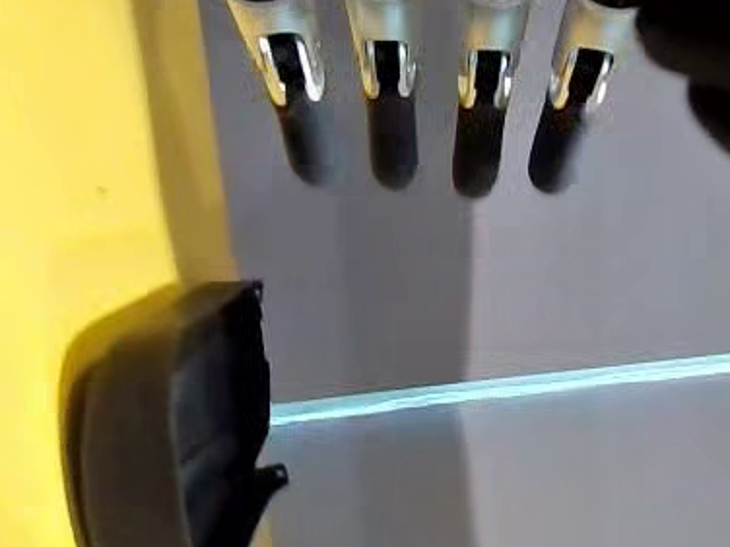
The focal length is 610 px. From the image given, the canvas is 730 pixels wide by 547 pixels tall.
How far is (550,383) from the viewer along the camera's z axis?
942 mm

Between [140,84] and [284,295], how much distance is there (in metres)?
0.562

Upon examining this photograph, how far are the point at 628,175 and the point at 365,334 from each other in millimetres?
460

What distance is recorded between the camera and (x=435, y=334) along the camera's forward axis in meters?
0.923

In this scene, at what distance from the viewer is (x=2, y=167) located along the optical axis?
22.0 centimetres

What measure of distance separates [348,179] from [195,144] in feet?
1.360

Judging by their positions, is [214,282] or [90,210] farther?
[214,282]

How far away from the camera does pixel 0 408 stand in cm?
20.7

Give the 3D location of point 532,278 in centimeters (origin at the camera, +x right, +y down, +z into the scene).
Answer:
(25.6, 0.8, 90.9)

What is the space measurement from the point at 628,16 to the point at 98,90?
0.249 metres

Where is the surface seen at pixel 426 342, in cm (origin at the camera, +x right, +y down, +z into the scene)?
(9.4, 10.6, 92.5)

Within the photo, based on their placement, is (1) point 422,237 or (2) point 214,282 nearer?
(2) point 214,282

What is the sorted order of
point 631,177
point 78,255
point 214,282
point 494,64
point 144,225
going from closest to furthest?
point 494,64, point 78,255, point 144,225, point 214,282, point 631,177

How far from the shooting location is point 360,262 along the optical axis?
900 millimetres

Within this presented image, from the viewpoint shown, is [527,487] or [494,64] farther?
[527,487]

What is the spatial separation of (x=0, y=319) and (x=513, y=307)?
78.7 cm

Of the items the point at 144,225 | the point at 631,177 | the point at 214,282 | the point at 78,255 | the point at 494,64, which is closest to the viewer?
the point at 494,64

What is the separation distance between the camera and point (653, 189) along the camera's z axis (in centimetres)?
88.5

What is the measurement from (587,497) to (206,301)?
31.99 inches

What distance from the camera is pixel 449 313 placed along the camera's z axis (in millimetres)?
917

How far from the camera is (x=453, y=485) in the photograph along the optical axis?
0.972 metres

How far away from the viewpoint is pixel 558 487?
0.976m

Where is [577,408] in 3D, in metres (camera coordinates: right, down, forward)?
(0.339, 0.215, 0.951)
